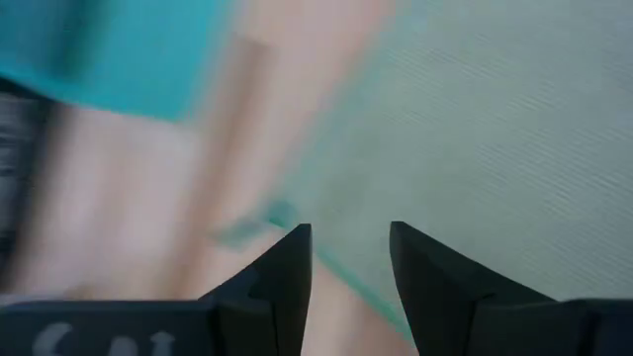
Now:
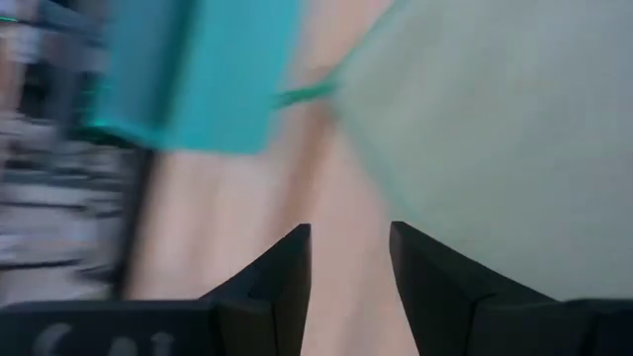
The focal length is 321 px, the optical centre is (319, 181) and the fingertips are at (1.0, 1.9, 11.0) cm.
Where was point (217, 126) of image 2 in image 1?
[135, 82]
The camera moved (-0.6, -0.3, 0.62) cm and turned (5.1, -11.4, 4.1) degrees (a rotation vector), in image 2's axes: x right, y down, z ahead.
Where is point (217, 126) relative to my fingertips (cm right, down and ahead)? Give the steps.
Match in image 1: (135, 82)
Lens distortion: small
Without the rotation = (135, 82) rotated by (-5.1, 11.4, -4.1) degrees = (210, 129)
Parallax in x = 210 - 217 = -7 px, too small to triangulate
Depth by eye ≈ 20.1 cm
Right of the camera = (x - centre x) * depth / focal length = (217 - 319) * 20.1 / 321 = -6.4 cm
Down from the camera = (y - centre y) * depth / focal length = (126 - 181) * 20.1 / 321 = -3.4 cm
From the fingertips = (right, down, depth) - fingertips = (-6.4, -3.4, 20.1) - (1.0, 1.9, 11.0) = (-7.4, -5.3, 9.1) cm
Is that point where the fingertips would close? no
